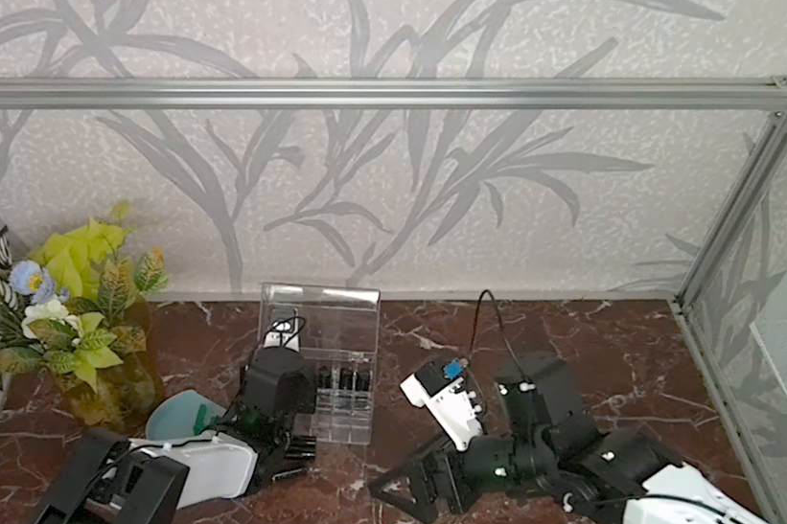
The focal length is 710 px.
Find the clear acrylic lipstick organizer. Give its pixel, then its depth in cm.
(339, 342), 117.4 cm
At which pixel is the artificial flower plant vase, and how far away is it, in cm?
(71, 307), 90.5 cm
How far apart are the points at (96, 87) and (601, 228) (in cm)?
81.2
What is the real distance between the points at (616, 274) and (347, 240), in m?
0.48
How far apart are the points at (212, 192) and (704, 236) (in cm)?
81.5
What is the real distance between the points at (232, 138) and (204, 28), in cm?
16.2
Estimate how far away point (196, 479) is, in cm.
63.7
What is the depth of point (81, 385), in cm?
89.4
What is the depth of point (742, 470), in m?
1.03
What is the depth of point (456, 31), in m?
0.93
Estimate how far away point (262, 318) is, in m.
1.20
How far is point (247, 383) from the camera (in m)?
0.78
